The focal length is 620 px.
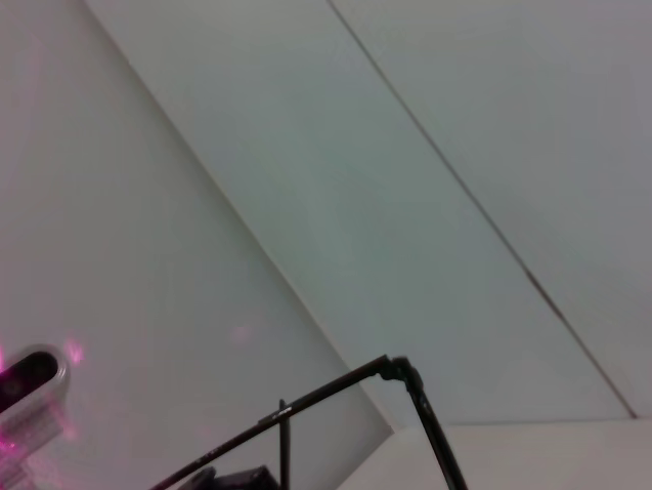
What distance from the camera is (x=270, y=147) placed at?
2.319 feet

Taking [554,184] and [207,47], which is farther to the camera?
[207,47]

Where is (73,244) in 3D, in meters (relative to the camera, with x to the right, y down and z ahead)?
(-0.297, -0.001, 0.739)

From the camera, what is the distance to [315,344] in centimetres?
83.0

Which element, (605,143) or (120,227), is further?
(120,227)

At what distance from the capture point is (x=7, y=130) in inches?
28.26

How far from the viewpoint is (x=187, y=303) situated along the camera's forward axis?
0.78 metres

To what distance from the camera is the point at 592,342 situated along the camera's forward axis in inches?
19.88

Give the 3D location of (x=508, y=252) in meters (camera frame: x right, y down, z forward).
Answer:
(0.154, 0.006, 0.522)

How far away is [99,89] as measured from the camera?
2.544 ft

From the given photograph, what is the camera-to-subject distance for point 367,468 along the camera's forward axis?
78.5 cm

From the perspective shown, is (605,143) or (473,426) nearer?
(605,143)

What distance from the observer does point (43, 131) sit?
0.73 metres

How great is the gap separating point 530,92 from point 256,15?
292 millimetres

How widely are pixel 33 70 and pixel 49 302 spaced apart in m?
0.27

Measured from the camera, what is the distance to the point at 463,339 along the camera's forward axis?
0.63m

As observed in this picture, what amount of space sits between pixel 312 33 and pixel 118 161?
0.34m

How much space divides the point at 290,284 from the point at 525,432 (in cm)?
36.1

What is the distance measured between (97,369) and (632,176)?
0.59 meters

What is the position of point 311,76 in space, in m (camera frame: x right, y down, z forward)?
(-0.014, -0.160, 0.591)

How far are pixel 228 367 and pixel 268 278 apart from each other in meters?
0.13
